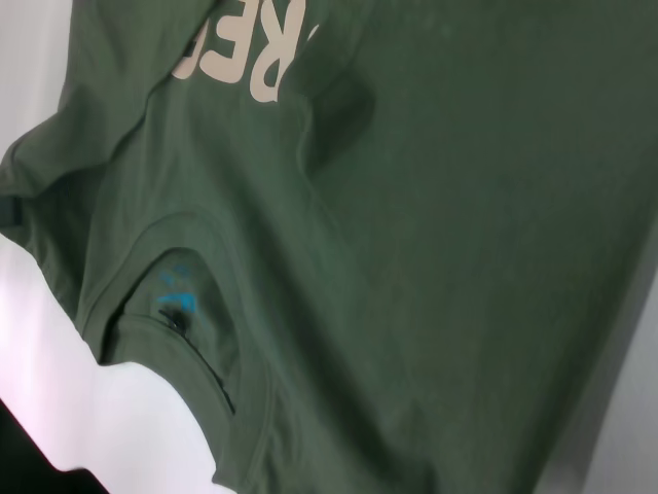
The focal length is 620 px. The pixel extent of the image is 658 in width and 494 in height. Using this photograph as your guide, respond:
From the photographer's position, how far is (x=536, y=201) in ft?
0.643

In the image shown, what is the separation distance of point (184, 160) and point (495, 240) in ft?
0.674

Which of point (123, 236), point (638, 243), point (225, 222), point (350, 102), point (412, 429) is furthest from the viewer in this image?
point (123, 236)

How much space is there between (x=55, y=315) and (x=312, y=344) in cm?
31.5

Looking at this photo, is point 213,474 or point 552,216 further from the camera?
point 213,474

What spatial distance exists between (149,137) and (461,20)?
0.743 ft

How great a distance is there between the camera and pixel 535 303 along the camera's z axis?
0.191 metres

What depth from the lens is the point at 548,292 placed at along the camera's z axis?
18.8 cm

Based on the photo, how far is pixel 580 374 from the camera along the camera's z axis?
17.9cm

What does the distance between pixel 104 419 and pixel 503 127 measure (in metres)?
0.323

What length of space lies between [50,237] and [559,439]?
1.270ft

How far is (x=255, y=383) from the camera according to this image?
28.2 centimetres

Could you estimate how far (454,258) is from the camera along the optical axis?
0.215 meters

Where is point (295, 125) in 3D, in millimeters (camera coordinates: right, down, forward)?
(-18, -58, 288)

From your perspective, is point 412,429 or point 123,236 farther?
point 123,236

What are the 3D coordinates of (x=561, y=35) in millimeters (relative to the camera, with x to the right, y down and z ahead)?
(70, -66, 195)

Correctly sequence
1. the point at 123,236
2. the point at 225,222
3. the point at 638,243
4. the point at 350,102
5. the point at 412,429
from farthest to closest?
the point at 123,236
the point at 225,222
the point at 350,102
the point at 412,429
the point at 638,243

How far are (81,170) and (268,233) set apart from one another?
0.662 feet

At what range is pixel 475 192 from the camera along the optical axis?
0.697 ft

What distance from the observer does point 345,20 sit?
0.885ft

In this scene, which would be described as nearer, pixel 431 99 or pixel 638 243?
pixel 638 243

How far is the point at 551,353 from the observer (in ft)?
0.606

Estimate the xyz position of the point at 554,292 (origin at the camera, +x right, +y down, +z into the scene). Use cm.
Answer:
(6.6, 1.3, 18.7)
